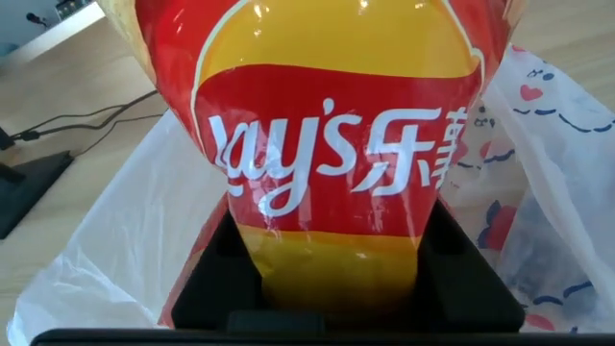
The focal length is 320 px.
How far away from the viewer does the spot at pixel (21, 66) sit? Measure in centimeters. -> 48.7 cm
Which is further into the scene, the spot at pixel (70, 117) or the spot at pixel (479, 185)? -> The spot at pixel (70, 117)
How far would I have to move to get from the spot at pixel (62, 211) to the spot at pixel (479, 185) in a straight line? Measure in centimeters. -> 52.8 cm
